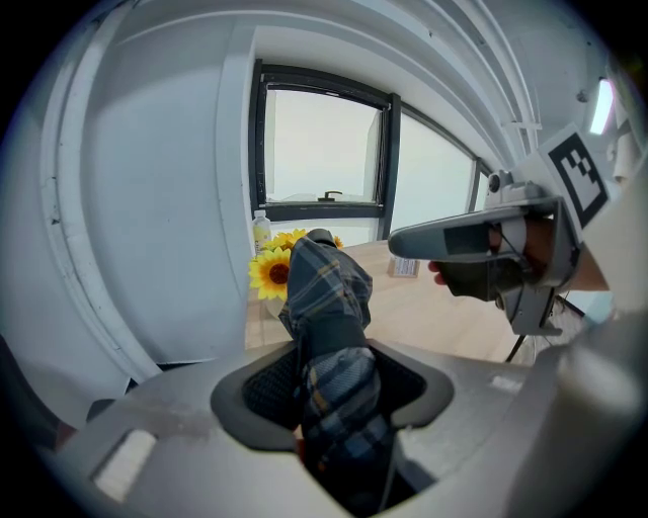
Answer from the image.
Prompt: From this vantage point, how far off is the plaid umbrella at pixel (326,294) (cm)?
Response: About 10.2 cm

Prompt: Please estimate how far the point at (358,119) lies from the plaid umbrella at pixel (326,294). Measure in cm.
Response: About 121.2 cm

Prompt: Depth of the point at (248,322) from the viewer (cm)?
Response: About 29.7 cm

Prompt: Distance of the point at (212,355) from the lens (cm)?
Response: About 74.6 cm

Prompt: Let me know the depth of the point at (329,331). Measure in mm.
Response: About 87 mm

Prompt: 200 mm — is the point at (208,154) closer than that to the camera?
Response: No

